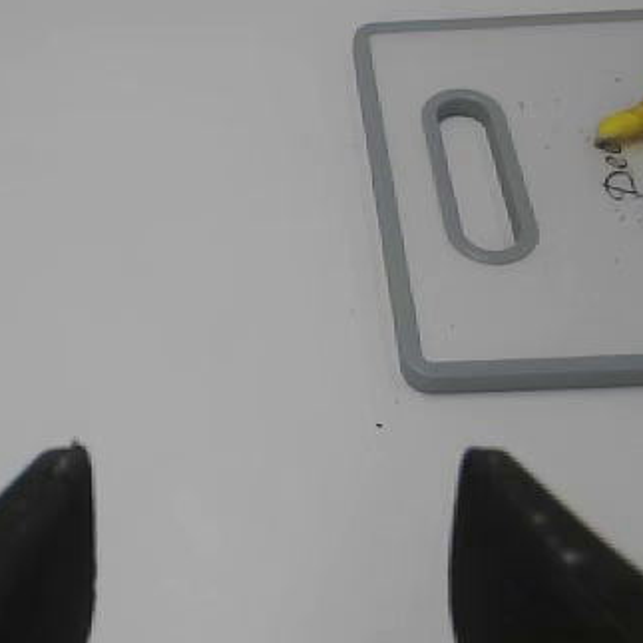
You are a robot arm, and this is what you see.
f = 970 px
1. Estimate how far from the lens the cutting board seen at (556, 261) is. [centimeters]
About 42.2 cm.
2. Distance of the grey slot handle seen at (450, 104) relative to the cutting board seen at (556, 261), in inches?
It's about 4.2 in.
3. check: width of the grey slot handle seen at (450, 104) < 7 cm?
yes
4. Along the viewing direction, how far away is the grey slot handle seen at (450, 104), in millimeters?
488 mm, roughly.
